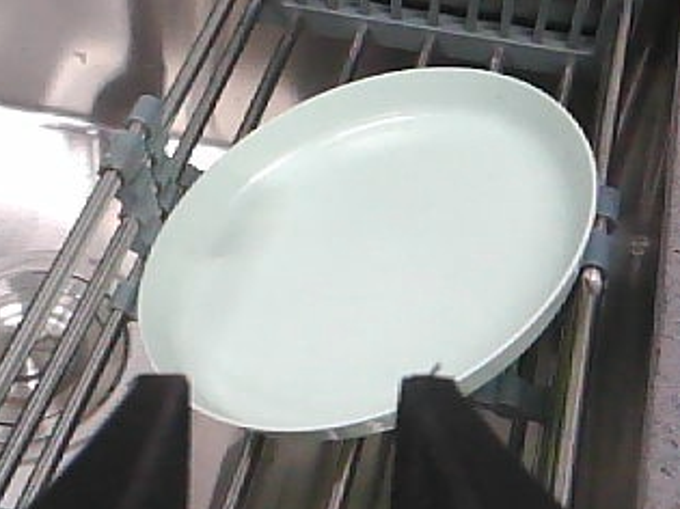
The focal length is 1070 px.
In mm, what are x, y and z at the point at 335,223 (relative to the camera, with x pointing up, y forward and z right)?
(12, 423, -2)

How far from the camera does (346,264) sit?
40.8 cm

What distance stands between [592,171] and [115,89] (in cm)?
34.3

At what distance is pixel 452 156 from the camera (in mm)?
422

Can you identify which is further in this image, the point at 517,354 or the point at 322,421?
the point at 322,421

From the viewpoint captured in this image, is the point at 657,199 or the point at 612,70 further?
the point at 612,70

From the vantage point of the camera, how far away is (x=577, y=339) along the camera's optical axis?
1.112 feet

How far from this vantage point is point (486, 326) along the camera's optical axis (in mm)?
350

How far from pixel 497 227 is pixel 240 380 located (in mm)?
107

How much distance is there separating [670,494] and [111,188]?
217 millimetres

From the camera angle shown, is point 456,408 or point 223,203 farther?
point 223,203

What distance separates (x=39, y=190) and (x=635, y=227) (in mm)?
379

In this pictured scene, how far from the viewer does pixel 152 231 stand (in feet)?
1.370

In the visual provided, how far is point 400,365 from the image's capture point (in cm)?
35.8

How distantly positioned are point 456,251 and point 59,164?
332mm

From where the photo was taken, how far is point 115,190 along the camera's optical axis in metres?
0.396

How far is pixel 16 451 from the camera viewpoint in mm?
345

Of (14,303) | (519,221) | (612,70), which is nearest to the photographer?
(519,221)

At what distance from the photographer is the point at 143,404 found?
0.350 feet

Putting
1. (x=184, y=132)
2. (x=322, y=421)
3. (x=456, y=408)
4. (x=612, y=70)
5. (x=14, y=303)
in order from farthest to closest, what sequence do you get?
(x=14, y=303), (x=184, y=132), (x=612, y=70), (x=322, y=421), (x=456, y=408)

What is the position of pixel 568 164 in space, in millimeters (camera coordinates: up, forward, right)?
(32, 380, 80)

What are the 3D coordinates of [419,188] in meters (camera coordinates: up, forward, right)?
(0.026, 0.419, 0.031)

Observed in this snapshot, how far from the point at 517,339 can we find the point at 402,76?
0.154 m
